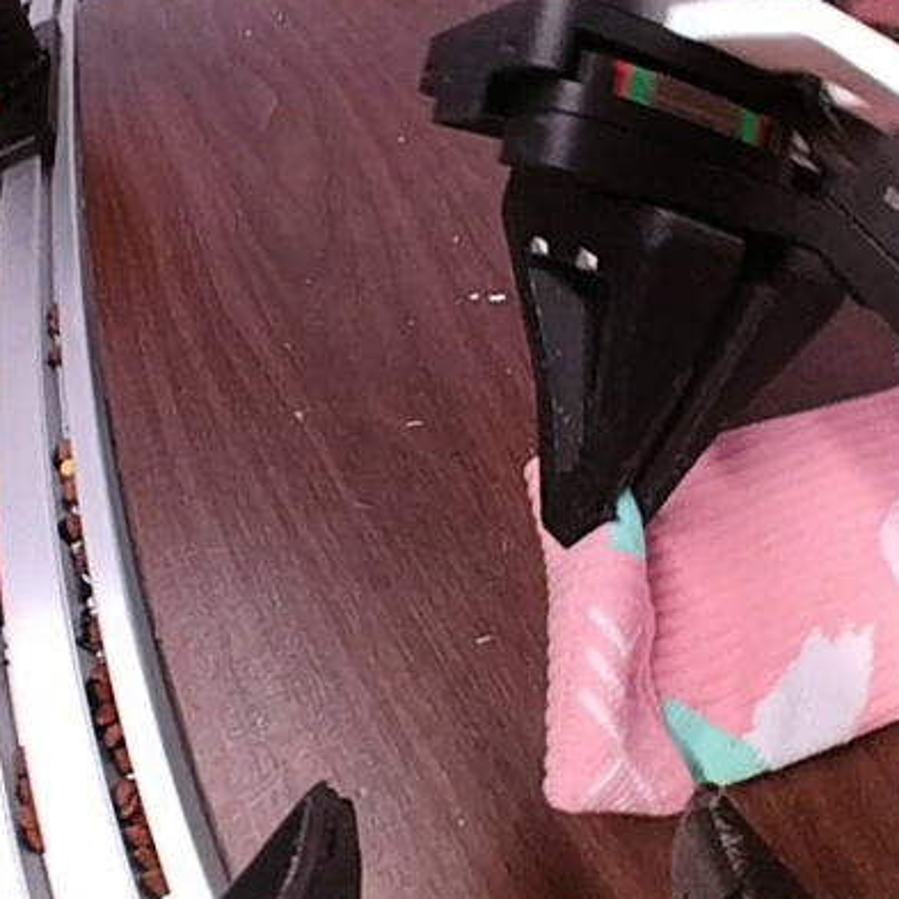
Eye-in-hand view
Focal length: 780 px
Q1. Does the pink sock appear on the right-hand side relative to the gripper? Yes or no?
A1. Yes.

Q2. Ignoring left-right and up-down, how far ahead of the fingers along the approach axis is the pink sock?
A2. Approx. 76 mm.

